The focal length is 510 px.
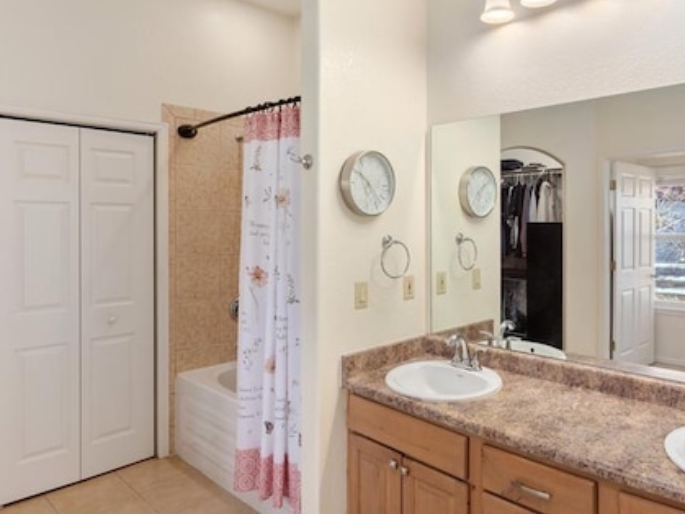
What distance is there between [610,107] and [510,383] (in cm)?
117

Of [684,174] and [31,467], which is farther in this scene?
[31,467]

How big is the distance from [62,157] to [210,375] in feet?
5.00

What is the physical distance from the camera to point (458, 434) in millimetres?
1730

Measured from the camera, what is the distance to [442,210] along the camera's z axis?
248cm

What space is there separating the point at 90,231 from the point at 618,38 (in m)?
2.92

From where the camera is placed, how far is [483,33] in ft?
7.34

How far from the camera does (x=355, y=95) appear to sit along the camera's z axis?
221cm

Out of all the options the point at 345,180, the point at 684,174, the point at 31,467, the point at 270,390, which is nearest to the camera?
the point at 684,174

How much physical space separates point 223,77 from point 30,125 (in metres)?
1.18

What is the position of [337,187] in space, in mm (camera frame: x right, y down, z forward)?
(-11, -294, 2171)

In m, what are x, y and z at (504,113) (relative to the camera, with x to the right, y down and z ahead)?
(0.73, -0.64, 2.20)

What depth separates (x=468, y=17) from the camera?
7.54 ft

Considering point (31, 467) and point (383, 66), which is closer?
point (383, 66)

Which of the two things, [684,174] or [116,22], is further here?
[116,22]

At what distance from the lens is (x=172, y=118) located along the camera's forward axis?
3.41m

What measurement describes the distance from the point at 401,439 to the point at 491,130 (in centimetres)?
140

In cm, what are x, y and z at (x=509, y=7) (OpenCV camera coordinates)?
(71, -105, 205)

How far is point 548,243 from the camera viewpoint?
6.95 feet

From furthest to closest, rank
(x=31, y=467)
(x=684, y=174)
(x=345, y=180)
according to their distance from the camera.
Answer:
1. (x=31, y=467)
2. (x=345, y=180)
3. (x=684, y=174)

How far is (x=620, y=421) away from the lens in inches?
61.6

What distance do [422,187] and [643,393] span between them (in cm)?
133

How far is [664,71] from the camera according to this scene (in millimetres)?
1671
